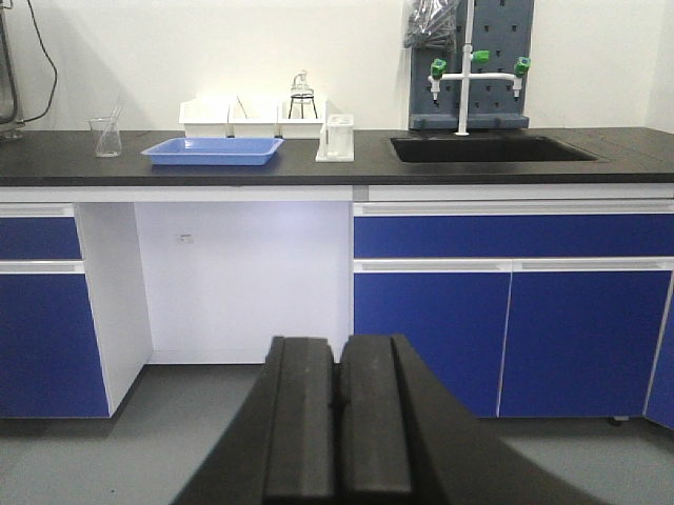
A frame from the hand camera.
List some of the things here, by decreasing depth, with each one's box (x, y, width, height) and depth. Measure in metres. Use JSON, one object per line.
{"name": "white plastic container", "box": [229, 96, 51, 42], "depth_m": 1.910}
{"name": "white plastic container", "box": [179, 97, 55, 40], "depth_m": 1.857}
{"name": "gray drying rack", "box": [409, 0, 125, 130], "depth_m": 1.762}
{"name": "black sink", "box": [391, 136, 206, 27], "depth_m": 1.713}
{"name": "clear plastic bag", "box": [403, 0, 58, 53], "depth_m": 1.707}
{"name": "white plastic container", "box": [278, 98, 58, 41], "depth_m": 1.692}
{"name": "blue plastic tray", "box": [141, 138, 142, 27], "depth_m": 1.489}
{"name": "blue cabinet", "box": [0, 274, 108, 143], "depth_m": 1.393}
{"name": "blue cabinet", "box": [646, 309, 28, 120], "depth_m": 1.382}
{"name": "white plastic container", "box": [316, 114, 38, 48], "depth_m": 1.360}
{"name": "blue cabinet", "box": [499, 271, 172, 146], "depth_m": 1.356}
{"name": "blue cabinet", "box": [354, 272, 156, 145], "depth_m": 1.338}

